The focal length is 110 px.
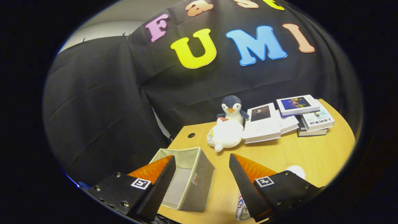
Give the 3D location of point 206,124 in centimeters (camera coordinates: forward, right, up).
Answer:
(81.3, 5.2, -10.4)

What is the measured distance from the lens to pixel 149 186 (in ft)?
0.210

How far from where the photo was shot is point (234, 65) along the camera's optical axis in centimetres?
65.3

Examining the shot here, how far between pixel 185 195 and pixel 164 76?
0.935 metres

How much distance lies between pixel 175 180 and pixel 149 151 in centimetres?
62.6

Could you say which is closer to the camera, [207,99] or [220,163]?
[220,163]

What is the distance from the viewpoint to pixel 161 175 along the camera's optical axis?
8.8cm

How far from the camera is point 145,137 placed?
91.6cm

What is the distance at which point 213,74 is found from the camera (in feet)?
2.419

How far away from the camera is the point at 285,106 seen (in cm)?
44.5

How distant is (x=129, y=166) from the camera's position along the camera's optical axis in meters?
0.683

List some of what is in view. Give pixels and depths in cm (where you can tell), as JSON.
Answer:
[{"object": "white shoe", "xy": [244, 210]}, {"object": "white plush toy", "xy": [224, 136], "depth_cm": 46.3}, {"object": "wooden table", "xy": [312, 153]}, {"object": "storage box", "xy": [189, 179]}, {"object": "penguin toy", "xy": [232, 109], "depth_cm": 53.4}]

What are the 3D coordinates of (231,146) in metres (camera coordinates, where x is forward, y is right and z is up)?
(0.453, 0.146, -0.177)

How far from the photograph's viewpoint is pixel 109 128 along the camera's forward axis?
2.104 ft

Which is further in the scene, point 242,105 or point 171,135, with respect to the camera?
point 171,135

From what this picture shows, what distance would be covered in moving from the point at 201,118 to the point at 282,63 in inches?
31.78

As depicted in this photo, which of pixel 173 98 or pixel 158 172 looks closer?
pixel 158 172

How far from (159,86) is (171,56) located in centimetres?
32.2
